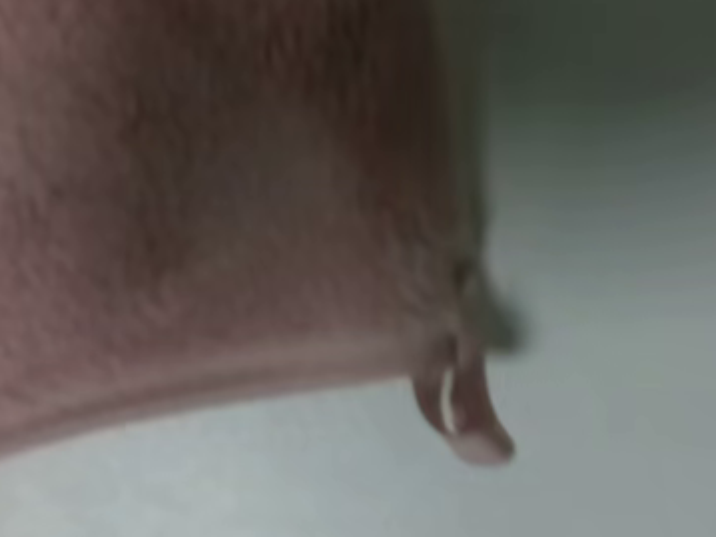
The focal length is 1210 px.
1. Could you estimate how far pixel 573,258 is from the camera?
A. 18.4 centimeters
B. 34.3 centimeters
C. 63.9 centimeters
A
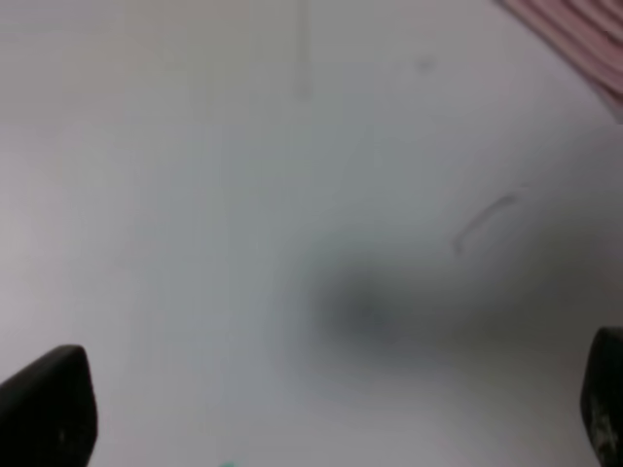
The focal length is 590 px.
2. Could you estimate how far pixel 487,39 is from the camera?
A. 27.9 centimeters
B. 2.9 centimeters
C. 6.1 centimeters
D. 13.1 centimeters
A
